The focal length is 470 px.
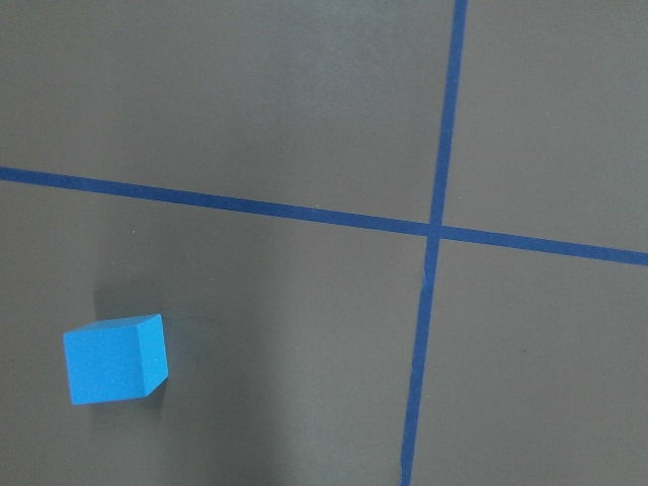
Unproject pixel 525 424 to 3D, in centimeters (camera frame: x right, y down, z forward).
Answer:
(16.0, 14.5, 36.9)

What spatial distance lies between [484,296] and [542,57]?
19.6cm

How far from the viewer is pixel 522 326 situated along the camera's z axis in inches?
14.53

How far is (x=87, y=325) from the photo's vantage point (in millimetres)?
343

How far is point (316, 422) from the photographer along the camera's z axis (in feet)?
1.192

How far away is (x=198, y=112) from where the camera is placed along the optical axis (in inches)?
14.21

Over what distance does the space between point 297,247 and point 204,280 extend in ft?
0.250

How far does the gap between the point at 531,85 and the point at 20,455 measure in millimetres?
490

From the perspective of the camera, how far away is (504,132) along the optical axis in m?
0.369

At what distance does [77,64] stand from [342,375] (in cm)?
31.5

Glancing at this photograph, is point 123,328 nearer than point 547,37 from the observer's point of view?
Yes

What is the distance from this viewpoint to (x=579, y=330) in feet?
1.217

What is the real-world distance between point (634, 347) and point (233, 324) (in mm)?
320

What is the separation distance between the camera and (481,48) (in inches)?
14.53

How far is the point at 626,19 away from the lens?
14.71 inches

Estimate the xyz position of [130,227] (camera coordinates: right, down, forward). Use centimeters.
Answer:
(-14.9, -1.1, 35.9)

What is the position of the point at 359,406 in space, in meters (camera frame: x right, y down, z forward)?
(0.028, 0.129, 0.364)

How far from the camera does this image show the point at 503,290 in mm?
369

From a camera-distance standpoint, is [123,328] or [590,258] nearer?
[123,328]

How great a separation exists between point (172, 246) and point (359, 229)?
5.72 inches

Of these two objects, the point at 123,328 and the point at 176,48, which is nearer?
the point at 123,328
